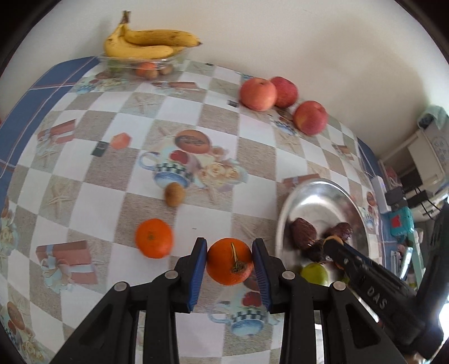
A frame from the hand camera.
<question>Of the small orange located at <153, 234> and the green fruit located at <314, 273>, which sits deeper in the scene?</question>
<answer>the green fruit</answer>
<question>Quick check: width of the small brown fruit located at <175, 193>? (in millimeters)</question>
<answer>approximately 23 millimeters</answer>
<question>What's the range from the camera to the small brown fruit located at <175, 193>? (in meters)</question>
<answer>approximately 0.180 meters</answer>
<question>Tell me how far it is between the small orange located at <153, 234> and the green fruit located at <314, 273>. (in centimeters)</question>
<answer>approximately 19.4 centimeters</answer>
